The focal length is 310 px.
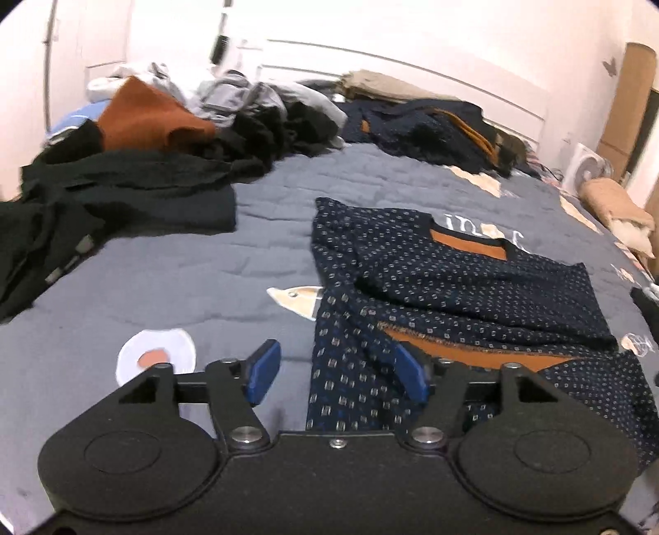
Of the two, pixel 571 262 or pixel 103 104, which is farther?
pixel 103 104

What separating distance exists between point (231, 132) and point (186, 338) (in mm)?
349

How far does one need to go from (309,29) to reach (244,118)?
4.632 ft

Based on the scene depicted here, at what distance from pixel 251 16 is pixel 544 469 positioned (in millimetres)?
2059

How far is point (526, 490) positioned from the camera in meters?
0.04

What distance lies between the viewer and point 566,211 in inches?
34.03

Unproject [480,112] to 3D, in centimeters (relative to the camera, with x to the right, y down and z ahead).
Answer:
(53.6, -59.7, 96.0)

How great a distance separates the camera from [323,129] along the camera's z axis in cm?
64.1

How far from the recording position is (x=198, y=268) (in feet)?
0.97

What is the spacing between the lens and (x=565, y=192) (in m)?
1.18

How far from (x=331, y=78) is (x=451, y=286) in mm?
1559

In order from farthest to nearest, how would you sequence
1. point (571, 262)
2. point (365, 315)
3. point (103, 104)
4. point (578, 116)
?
point (578, 116), point (103, 104), point (571, 262), point (365, 315)

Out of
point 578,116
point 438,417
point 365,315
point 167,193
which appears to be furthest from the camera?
point 578,116

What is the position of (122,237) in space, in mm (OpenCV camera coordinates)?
(-258, -40, 301)

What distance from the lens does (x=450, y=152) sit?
0.83m

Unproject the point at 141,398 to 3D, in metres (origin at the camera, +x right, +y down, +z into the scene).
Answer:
(-0.061, 0.040, 0.075)

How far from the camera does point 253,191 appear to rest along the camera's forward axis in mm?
450

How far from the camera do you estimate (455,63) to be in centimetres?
134.7

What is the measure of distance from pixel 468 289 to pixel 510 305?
0.189ft

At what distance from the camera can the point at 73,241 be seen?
240 mm

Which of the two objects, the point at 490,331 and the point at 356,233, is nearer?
the point at 490,331

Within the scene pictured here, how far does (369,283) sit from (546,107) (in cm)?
200.6

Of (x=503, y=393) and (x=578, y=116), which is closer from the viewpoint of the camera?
(x=503, y=393)
